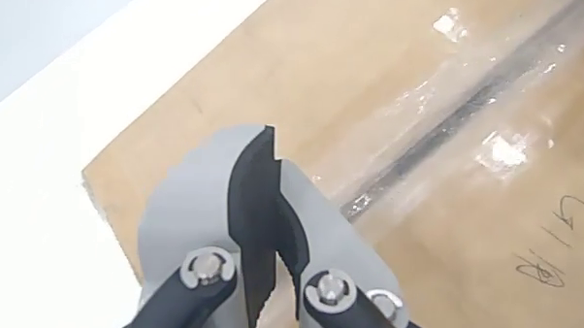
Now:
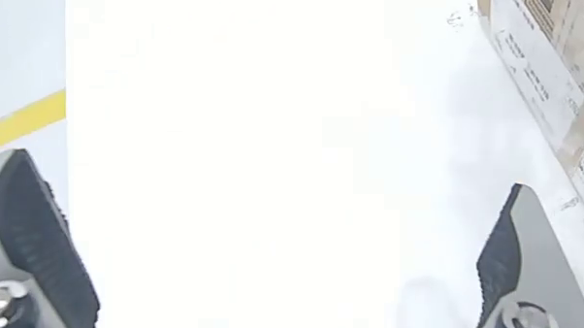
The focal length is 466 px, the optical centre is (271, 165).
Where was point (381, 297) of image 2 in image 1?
out of view
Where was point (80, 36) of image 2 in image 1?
out of view
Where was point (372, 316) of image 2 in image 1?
out of view
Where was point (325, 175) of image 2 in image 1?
out of view
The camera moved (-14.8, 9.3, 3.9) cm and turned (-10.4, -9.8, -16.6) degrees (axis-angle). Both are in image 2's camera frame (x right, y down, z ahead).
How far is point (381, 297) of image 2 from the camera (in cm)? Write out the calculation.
Match in image 1: out of view, so can't triangulate
Estimated depth ~ 33.7 cm
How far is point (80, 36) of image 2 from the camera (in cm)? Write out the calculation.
Match in image 1: out of view, so can't triangulate
Estimated depth ~ 53.0 cm
